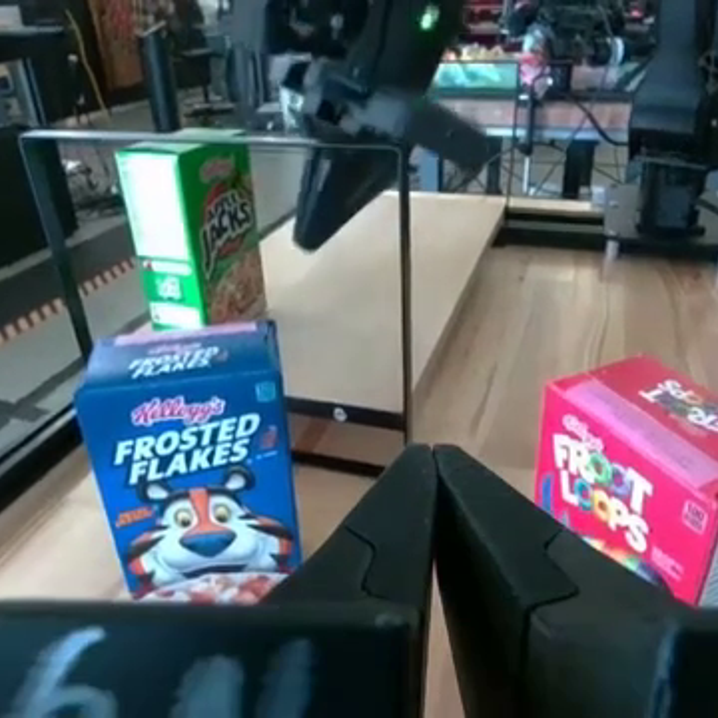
Does the ray from the fingers go within 5 cm of the blue box at (194, 459)? Return a boolean.
False
How much reach is still needed along the approach axis to get level with the blue box at (194, 459) (centimeters)?
About 11.6 cm, forward only.
Is the green cereal box at (194, 228) on the gripper's right or left side?
The green cereal box at (194, 228)? left.
what's the in-plane offset to the red box at (675, 479) from the tool tip's line
(Unit: centimeters)
7.1 cm right and 3.5 cm down, then it's aligned.
Suppose you drive the end effector forward by 40 cm. Would you still come up short of the green cereal box at (194, 228)? Return a boolean.
False
